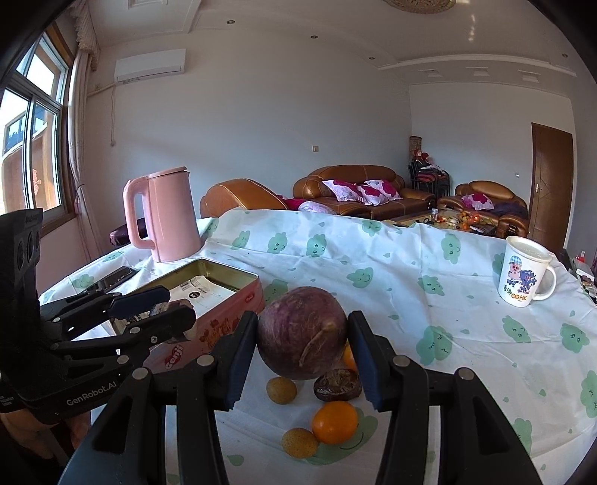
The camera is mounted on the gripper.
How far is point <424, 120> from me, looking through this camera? 355.5 cm
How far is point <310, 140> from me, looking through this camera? 281.3 cm
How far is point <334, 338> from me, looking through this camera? 9.8 cm
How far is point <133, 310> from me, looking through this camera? 14.6 cm
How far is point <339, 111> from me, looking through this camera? 289.2 cm
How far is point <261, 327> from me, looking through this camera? 10.6 cm
